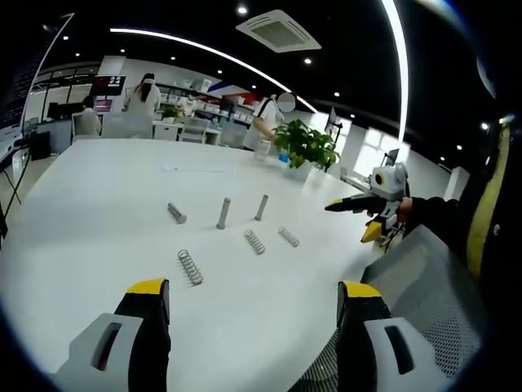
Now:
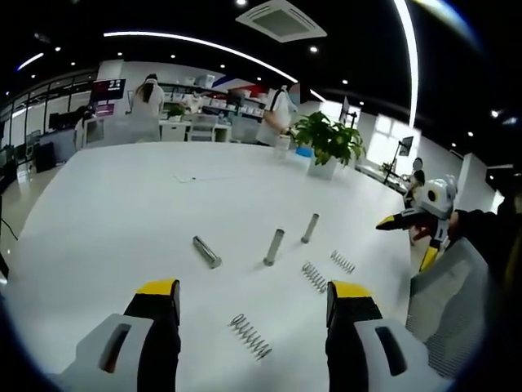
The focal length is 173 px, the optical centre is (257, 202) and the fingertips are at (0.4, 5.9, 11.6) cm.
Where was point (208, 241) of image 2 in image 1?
[179, 208]
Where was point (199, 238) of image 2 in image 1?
[172, 204]
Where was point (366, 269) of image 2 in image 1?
[311, 246]
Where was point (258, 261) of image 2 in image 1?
[213, 225]
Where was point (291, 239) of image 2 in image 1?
[246, 216]
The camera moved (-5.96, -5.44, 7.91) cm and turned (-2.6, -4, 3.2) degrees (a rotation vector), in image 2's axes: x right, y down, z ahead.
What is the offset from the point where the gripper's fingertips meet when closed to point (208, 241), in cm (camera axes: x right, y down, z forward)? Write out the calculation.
In image 1: (179, 208)
Lens distortion: small
With the camera's turn undone = (179, 208) rotated by (2.6, 4, -3.2) degrees = (193, 204)
Disparity in y = 204 - 241 = -37 px
Pixels from centre = 204 - 202 = 2 px
Depth = (focal length * move down - pixels from centre * move ahead) / disparity = (173 * (-5.44) - 2 * 7.91) / (-37) = (-941.12 - 15.82) / (-37) = -956.94 / (-37) = 25.9 cm
Right of the camera ~ -7.7 cm
Down from the camera ~ 6.1 cm
Offset = (right, down, depth) - fingertips = (-7.7, 6.1, 25.9) - (0.4, 5.9, 11.6) = (-8.1, 0.2, 14.3) cm
Would closing now pinch that exact spot? no
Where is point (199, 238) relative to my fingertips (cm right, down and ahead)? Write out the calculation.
In image 1: (172, 204)
Lens distortion: small
With the camera's turn undone = (172, 204) rotated by (2.6, 4, -3.2) degrees = (187, 200)
Disparity in y = 200 - 238 = -38 px
Pixels from centre = 200 - 202 = -2 px
Depth = (focal length * move down - pixels from centre * move ahead) / disparity = (173 * (-5.44) - (-2) * 7.91) / (-38) = (-941.12 - (-15.82)) / (-38) = -925.3 / (-38) = 24.3 cm
Right of the camera ~ -8.6 cm
Down from the camera ~ 5.4 cm
Offset = (right, down, depth) - fingertips = (-8.6, 5.4, 24.3) - (0.4, 5.9, 11.6) = (-9.0, -0.5, 12.7) cm
Would closing now pinch that exact spot? no
